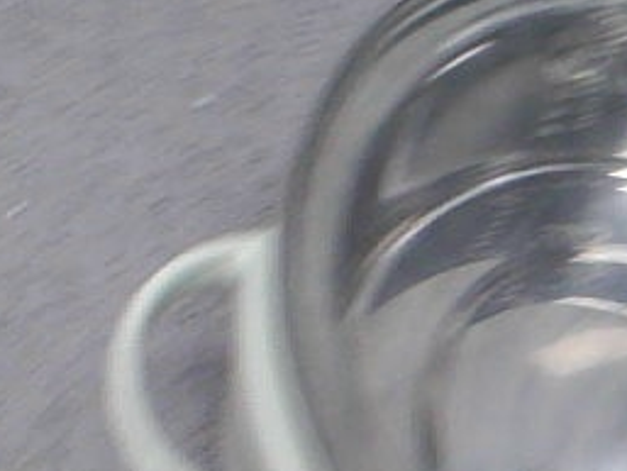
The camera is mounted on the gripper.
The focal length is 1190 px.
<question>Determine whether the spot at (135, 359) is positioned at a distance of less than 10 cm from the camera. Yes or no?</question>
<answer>No.</answer>
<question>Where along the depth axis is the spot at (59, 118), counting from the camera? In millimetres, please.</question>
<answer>468</answer>
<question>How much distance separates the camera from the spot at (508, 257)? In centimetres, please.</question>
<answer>41.1</answer>
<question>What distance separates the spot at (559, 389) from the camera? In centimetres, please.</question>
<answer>41.0</answer>
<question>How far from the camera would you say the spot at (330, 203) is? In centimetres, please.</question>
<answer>29.4</answer>
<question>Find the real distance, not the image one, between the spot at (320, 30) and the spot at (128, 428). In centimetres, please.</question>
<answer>28.3</answer>
